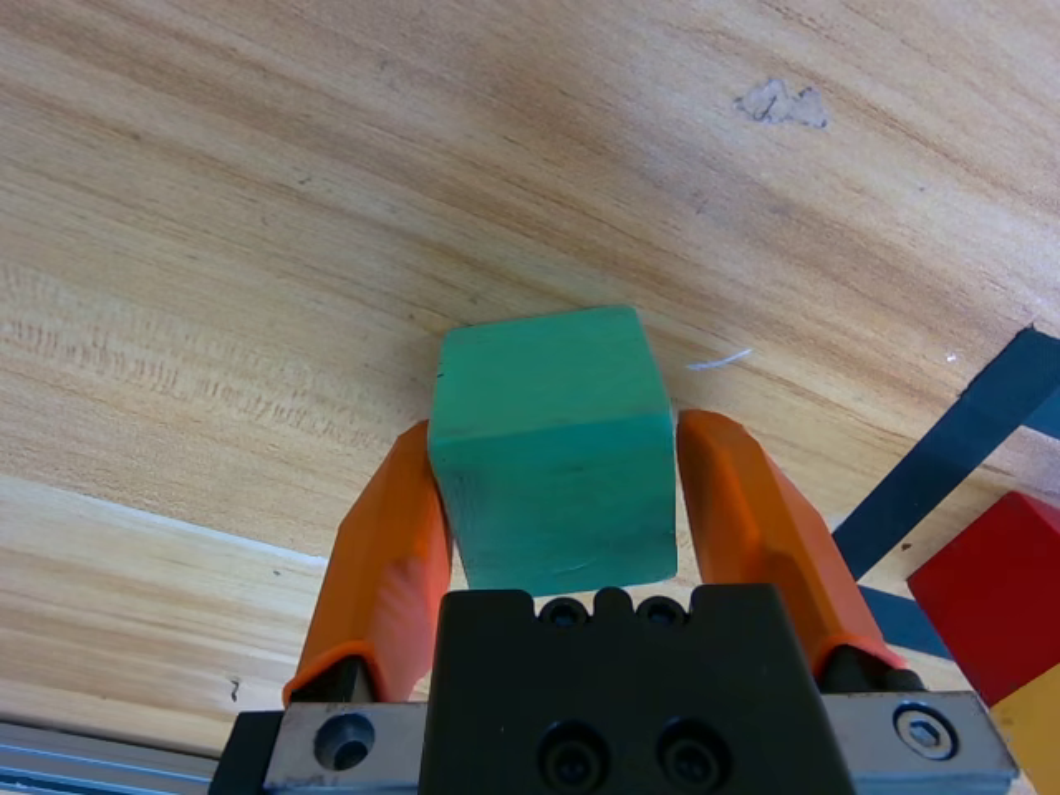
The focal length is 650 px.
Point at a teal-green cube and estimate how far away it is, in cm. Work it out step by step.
Location: (550, 443)
Edges: (435, 471), (673, 437)
Size in the image = √((673 - 435)² + (471 - 437)²) = 240 px
Physical size ≈ 4.0 cm
Distance from the camera = focal length · physical size / size in the image = 650 · 4.0 / 240 = 10.8 cm
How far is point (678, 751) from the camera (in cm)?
6.2
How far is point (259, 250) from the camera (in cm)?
12.8
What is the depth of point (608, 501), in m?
0.113
